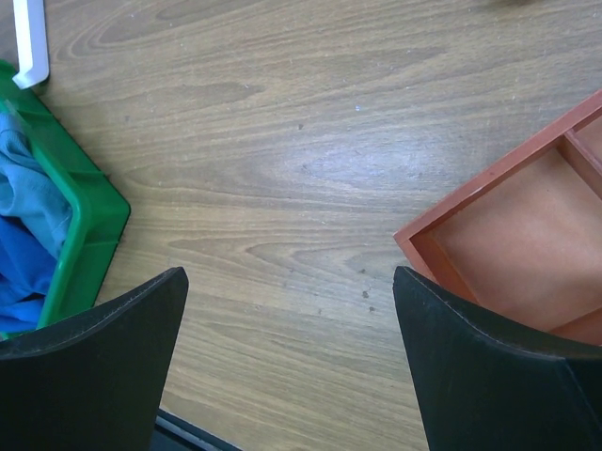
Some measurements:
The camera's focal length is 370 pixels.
The forward distance from the fingertips along the approach axis to the blue cloth near (32, 199) is 16 cm.
The blue cloth near (32, 199) is positioned to the gripper's left.
